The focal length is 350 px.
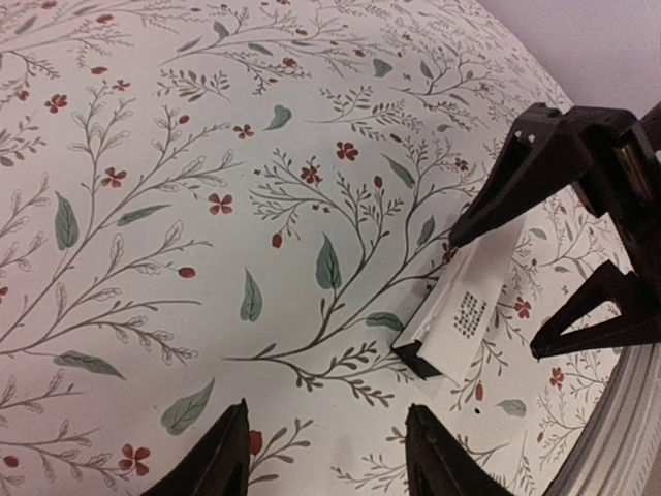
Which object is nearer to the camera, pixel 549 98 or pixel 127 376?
pixel 127 376

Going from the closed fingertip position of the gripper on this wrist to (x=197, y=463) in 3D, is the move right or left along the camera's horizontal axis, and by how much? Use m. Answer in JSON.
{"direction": "left", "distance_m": 0.028}

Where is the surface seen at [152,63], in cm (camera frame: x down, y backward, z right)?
(-12.6, -20.5, -12.3)

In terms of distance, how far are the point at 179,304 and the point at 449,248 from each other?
0.167m

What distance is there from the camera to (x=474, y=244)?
196mm

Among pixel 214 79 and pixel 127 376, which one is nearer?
pixel 127 376

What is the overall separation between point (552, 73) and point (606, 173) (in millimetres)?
587

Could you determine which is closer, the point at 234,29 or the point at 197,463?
the point at 197,463

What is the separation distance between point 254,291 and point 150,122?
12.1 cm

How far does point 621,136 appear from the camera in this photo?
101mm

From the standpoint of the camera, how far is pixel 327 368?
0.163m

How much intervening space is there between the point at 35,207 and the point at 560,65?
0.782 meters

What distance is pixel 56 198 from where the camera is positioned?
0.481 feet

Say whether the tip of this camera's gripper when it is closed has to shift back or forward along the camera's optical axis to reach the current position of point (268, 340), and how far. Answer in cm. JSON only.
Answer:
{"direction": "forward", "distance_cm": 6.5}

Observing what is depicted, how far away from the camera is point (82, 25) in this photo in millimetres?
199

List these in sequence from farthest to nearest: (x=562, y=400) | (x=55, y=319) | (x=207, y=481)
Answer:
(x=562, y=400) > (x=55, y=319) > (x=207, y=481)

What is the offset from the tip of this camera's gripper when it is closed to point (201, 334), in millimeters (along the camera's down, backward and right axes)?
(-11, -56, -57)

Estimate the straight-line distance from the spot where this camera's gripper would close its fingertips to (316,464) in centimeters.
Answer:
6.9

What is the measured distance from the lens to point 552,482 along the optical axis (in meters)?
0.174

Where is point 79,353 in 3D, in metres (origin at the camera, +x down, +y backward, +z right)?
(0.049, -0.124, -0.110)

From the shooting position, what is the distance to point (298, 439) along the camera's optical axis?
0.143 metres

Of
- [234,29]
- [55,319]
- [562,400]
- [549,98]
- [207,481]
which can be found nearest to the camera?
[207,481]

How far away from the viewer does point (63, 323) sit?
12.6cm

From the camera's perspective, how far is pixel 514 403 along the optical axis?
0.190 m

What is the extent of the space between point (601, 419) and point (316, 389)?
260mm

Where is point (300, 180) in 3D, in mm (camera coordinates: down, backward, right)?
(-37, -204, -16)

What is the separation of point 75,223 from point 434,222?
0.214 m
